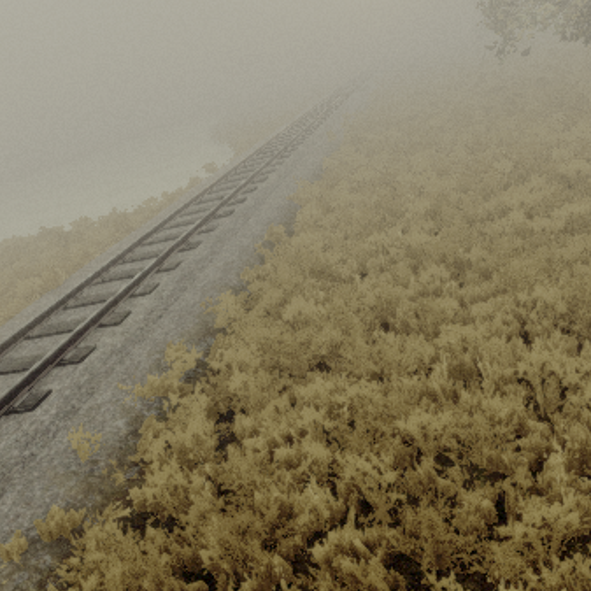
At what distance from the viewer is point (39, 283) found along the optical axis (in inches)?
538

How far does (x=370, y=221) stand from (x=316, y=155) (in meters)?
9.80

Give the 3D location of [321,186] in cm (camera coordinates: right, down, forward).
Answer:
(69, -285, 1515)

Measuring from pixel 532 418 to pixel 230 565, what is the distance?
3256 millimetres

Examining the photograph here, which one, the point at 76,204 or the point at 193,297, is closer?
the point at 193,297

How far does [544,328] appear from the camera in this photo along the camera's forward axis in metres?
6.65

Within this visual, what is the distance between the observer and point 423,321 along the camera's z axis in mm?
7312

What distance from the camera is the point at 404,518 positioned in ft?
15.9

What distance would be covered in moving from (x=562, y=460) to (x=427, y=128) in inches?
646

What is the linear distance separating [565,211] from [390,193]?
4.91 metres

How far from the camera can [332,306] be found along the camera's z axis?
7.89 m

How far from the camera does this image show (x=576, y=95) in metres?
17.5

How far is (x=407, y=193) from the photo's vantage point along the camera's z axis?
12.9 m

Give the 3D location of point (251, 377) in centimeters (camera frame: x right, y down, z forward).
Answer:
(-55, 104, 695)

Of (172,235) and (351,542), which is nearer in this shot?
(351,542)

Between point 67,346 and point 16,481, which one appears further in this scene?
point 67,346

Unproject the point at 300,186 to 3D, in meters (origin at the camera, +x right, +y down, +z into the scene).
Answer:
(0.14, -3.17, 16.80)

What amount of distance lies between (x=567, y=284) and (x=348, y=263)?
3.96 meters

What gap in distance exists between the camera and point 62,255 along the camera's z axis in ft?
54.5

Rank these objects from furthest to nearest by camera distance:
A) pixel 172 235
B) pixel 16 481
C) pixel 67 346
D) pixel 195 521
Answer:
1. pixel 172 235
2. pixel 67 346
3. pixel 16 481
4. pixel 195 521

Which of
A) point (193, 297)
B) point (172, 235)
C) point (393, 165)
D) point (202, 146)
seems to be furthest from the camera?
point (202, 146)

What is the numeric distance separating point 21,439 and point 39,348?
3049 mm

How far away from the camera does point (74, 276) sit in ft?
46.4
